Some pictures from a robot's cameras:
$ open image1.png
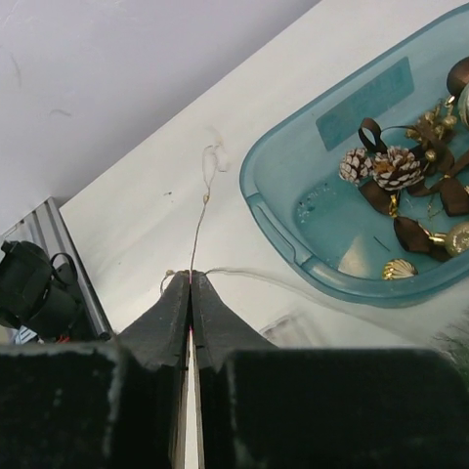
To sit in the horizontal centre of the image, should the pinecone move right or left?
left
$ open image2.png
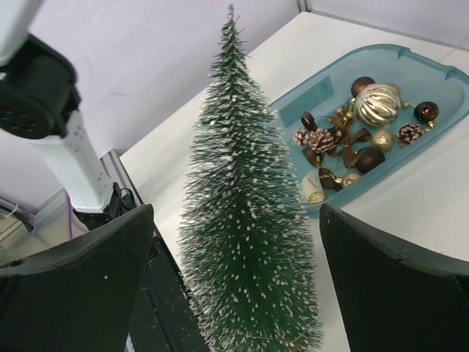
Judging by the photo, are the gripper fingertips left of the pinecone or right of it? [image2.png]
left
